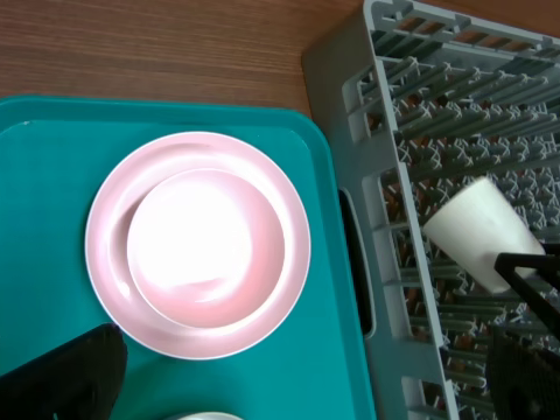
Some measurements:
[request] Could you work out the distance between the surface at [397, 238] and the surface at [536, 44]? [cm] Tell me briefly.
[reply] The Euclidean distance from the surface at [397, 238] to the surface at [536, 44] measures 38.7 cm.
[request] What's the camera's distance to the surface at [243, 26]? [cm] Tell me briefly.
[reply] Along the camera's viewing axis, the surface at [243, 26] is 39.4 cm out.
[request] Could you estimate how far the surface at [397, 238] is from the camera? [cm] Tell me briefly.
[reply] The camera is separated from the surface at [397, 238] by 34.6 cm.
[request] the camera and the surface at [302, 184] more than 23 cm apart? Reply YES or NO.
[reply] YES
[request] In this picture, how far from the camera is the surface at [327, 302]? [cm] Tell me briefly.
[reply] The distance between the lens and the surface at [327, 302] is 37.9 cm.
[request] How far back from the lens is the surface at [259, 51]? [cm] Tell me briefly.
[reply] Looking through the camera, the surface at [259, 51] is about 39.8 cm away.
